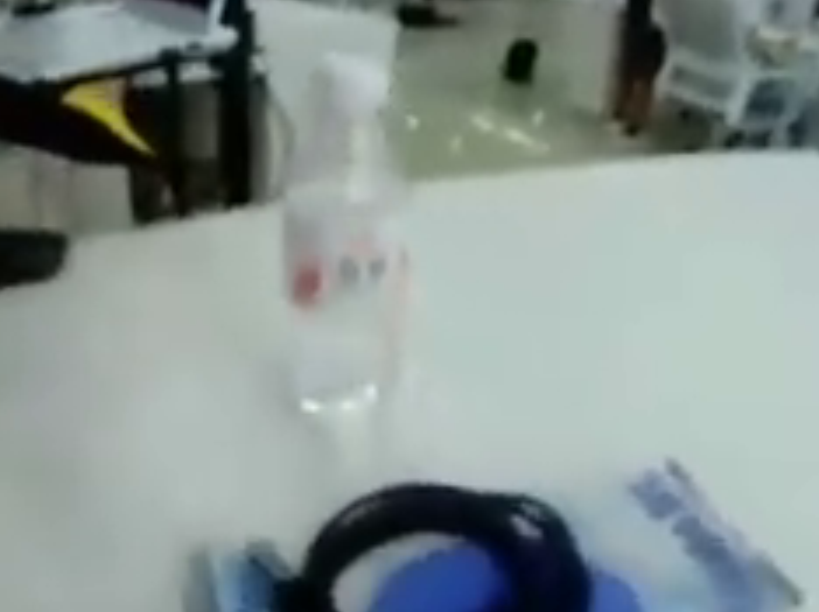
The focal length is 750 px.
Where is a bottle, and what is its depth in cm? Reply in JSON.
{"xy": [344, 278], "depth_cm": 33.2}
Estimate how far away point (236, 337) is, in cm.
44.4
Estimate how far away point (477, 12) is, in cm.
482.9
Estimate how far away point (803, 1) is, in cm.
314.2
